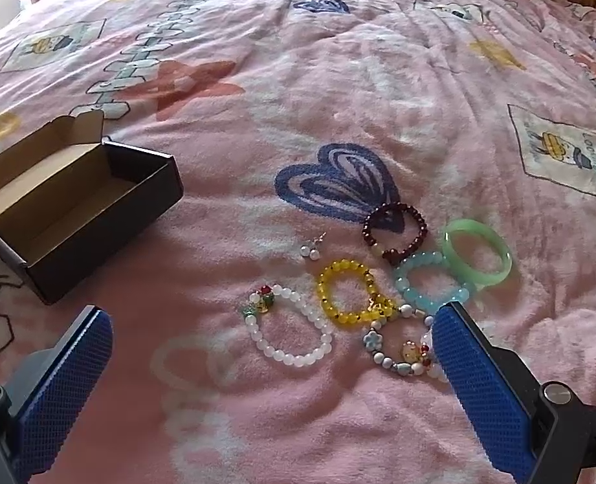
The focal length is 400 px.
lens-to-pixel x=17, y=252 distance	28.7 cm
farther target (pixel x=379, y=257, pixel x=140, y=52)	pixel x=140, y=52
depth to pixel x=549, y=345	28.0 cm
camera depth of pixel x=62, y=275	24.1 cm
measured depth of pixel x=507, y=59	63.4 cm
